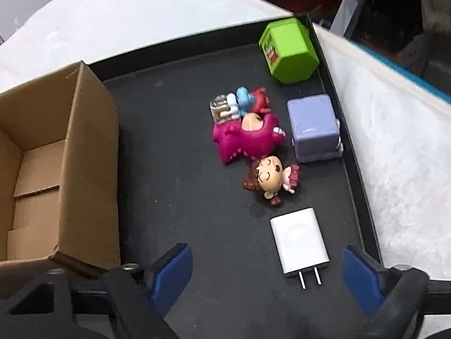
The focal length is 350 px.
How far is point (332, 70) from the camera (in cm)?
34.3
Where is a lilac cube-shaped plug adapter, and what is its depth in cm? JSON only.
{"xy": [313, 128], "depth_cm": 26.8}
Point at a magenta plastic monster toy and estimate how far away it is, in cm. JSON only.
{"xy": [246, 138], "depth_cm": 29.1}
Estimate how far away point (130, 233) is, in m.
0.289
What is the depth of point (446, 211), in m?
0.252
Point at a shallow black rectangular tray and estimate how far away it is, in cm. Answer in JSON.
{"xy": [184, 186], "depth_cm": 30.6}
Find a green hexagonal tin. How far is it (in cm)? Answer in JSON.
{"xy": [289, 50], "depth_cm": 31.4}
